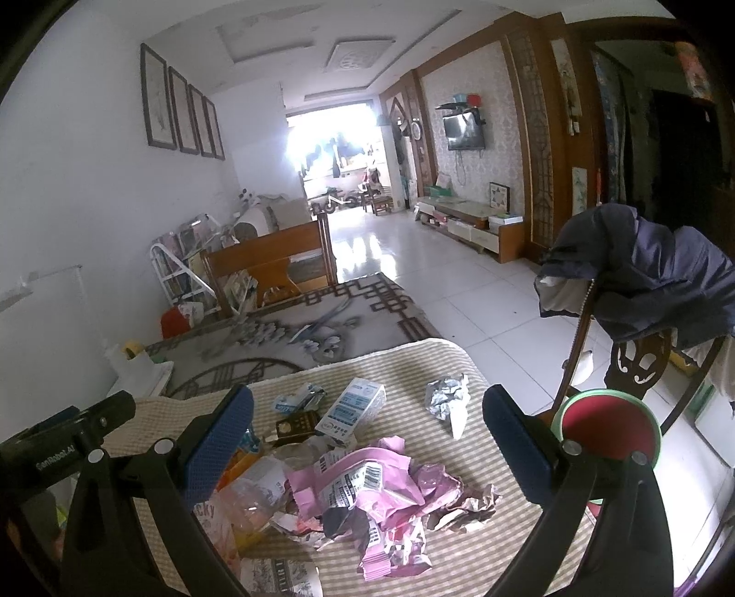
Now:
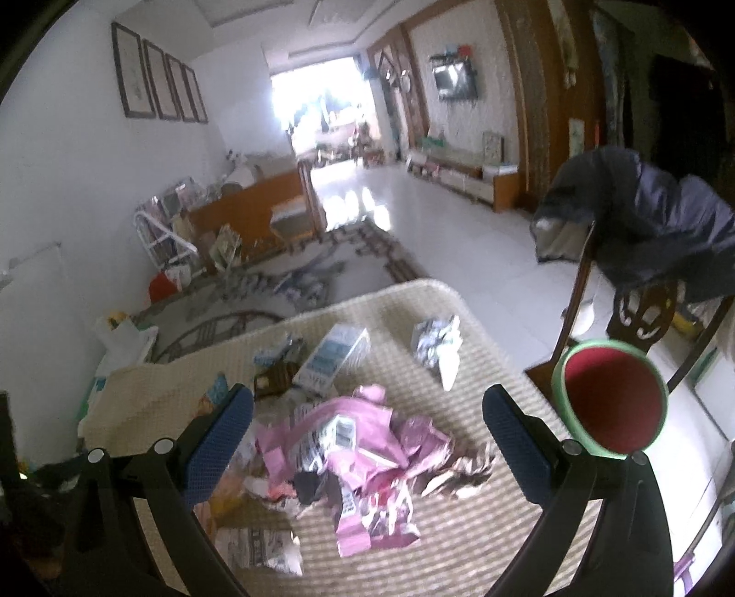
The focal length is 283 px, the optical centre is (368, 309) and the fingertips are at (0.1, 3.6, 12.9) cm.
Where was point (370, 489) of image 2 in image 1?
[388, 524]
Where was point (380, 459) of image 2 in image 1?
[401, 498]
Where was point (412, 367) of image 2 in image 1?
[425, 419]
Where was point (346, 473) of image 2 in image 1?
[369, 510]
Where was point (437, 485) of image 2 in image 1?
[447, 521]
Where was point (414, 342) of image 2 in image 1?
[428, 397]
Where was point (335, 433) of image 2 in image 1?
[365, 476]
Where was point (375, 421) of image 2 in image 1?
[397, 467]
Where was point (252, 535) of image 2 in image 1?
[276, 565]
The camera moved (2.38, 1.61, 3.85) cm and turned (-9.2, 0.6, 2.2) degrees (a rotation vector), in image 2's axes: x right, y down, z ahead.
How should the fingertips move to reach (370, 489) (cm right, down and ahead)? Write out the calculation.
Same point in image 1: (388, 524)
Lens distortion: too large to triangulate
Depth ≈ 21.2 cm
Right of the camera ≈ 0.2 cm
Down from the camera ≈ 15.8 cm
Offset = (right, down, depth) − fingertips = (0.2, 15.8, 21.2) − (0.1, 3.6, 12.9) = (0.1, 12.2, 8.3) cm
Is that point where the fingertips would close? no
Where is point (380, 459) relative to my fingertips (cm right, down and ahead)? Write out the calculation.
Same point in image 1: (401, 498)
Lens distortion: too large to triangulate
Depth ≈ 19.5 cm
Right of the camera ≈ 0.9 cm
Down from the camera ≈ 11.5 cm
Offset = (right, down, depth) − fingertips = (0.9, 11.5, 19.5) − (0.1, 3.6, 12.9) = (0.8, 7.9, 6.6) cm
Is that point where the fingertips would close? no
